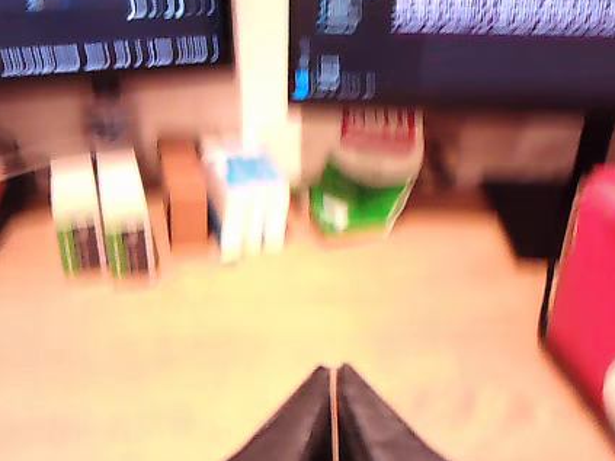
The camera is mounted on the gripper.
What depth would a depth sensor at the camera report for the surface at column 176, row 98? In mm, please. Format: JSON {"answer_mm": 617}
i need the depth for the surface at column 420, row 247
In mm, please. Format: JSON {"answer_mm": 538}
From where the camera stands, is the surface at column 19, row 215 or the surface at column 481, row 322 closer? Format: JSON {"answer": "surface at column 481, row 322"}
